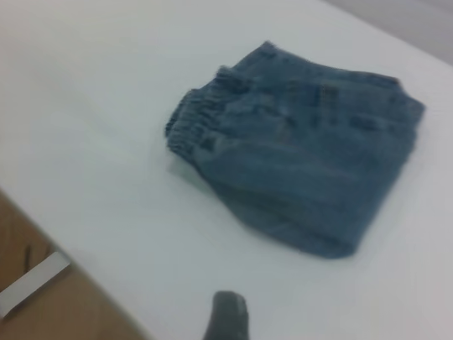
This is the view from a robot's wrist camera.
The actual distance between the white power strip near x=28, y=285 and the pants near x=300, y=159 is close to 33 cm.
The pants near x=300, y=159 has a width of 25 cm.
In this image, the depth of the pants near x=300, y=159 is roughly 59 cm.
